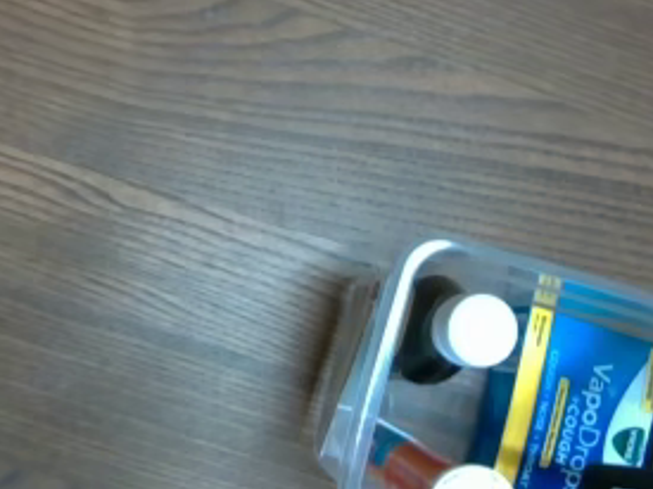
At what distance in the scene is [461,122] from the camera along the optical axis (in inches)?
18.04

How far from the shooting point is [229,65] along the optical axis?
42.4cm

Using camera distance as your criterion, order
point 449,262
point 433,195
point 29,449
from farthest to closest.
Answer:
point 433,195 → point 29,449 → point 449,262

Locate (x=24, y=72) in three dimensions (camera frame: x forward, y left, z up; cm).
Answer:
(39.3, 16.0, 9.2)

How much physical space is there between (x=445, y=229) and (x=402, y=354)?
10.3 cm

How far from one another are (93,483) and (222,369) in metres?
0.090

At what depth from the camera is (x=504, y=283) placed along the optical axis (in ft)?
1.226

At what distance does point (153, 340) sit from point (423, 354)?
0.141 meters

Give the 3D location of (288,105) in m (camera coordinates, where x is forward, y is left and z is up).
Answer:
(0.431, 0.023, 0.076)

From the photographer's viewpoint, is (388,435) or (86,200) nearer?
(388,435)

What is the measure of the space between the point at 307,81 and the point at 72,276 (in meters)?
0.168

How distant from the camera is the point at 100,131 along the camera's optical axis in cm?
40.1

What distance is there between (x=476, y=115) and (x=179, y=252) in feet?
0.613

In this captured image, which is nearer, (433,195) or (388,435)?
(388,435)

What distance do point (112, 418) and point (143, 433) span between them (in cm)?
1.8

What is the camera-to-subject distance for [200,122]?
1.367ft

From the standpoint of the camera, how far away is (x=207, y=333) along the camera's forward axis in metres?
0.407

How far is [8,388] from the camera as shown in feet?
1.233

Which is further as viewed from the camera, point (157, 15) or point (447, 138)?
point (447, 138)

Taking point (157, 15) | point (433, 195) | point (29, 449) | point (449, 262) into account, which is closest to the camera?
point (449, 262)

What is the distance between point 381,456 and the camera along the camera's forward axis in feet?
1.175

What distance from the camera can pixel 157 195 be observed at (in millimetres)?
406

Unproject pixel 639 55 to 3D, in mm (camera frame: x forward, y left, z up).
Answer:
(493, -179, 110)
